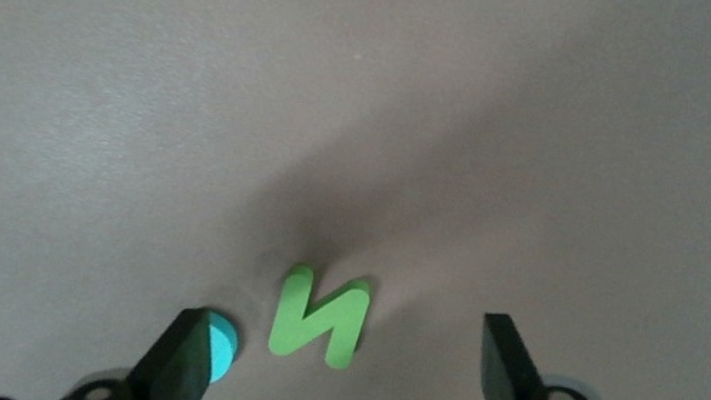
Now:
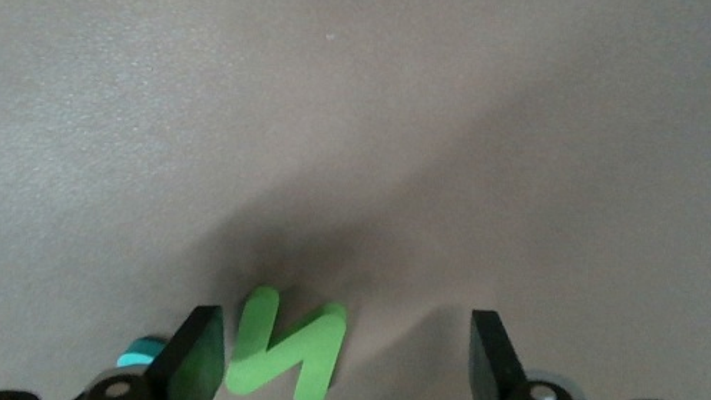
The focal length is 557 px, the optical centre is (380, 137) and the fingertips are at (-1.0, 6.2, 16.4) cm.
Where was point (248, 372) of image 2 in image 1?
[287, 336]
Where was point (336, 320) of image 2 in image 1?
[361, 294]
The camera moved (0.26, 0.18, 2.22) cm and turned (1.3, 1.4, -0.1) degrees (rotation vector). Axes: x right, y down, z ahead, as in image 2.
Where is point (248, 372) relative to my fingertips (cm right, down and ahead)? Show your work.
Same point in image 1: (287, 336)
Lens distortion: small
Corrected for the turn = (287, 336) rotated by (-1.3, -1.4, 0.1) degrees = (272, 351)
Disparity in x = 272 - 248 = 24 px
Pixels from centre = 272 - 380 = -108 px
Depth = (focal length * move right - pixels from centre * move ahead) / disparity = (557 * 0.26 - (-108) * 2.22) / 24 = (144.82 - (-239.76)) / 24 = 384.58 / 24 = 16.0 cm
Right of the camera = (x - centre x) * depth / focal length = (248 - 380) * 16.0 / 557 = -3.8 cm
Down from the camera = (y - centre y) * depth / focal length = (372 - 137) * 16.0 / 557 = 6.8 cm
From the fingertips = (right, down, depth) - fingertips = (-3.8, 6.8, 16.0) - (-1.0, 6.2, 16.4) = (-2.8, 0.6, -0.4) cm
If I closed now, would that point be between the fingertips? maybe
